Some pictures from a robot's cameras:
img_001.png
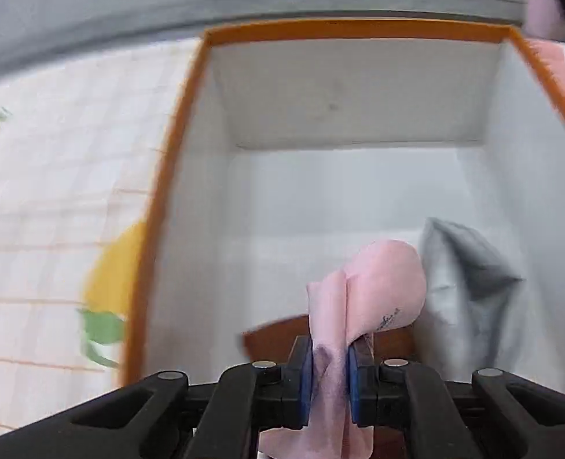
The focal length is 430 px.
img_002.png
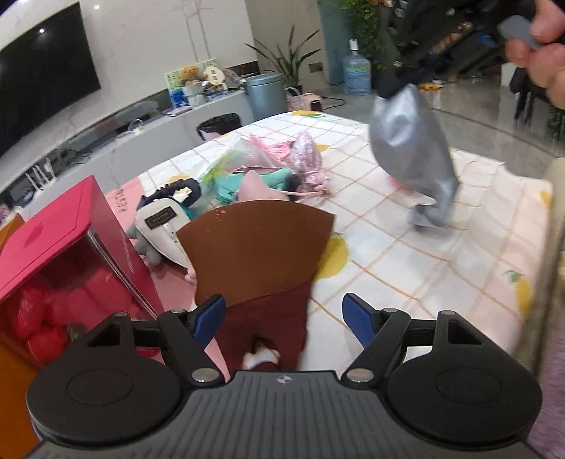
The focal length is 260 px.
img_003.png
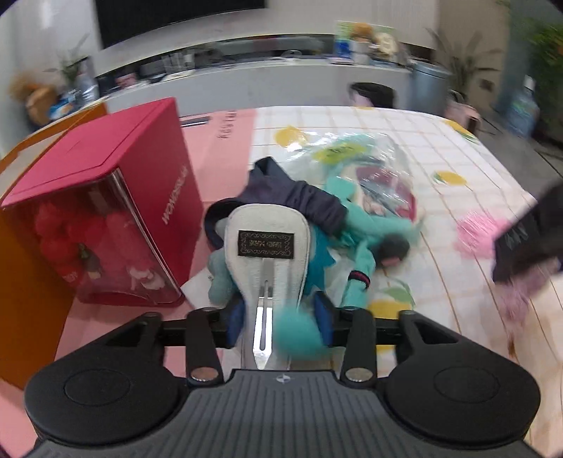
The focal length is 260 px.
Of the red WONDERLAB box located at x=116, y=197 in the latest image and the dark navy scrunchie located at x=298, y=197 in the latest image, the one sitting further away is the dark navy scrunchie.
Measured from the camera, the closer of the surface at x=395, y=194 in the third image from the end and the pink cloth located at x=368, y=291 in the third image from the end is the pink cloth located at x=368, y=291 in the third image from the end.
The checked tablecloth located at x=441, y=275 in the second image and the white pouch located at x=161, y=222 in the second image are 262 millimeters apart.
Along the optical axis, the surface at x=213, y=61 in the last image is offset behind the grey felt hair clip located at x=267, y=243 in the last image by 1261 millimeters.
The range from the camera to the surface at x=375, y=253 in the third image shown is 183 millimeters.
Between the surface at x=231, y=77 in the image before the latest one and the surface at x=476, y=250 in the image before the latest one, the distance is 1915 millimeters.
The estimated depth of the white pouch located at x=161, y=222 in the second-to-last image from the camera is 247 millimeters.
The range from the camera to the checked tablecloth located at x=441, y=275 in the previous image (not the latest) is 181 millimeters.
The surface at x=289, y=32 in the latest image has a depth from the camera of 1308 millimeters.
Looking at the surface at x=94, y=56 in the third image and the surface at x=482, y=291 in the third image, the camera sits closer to the surface at x=482, y=291 in the third image.
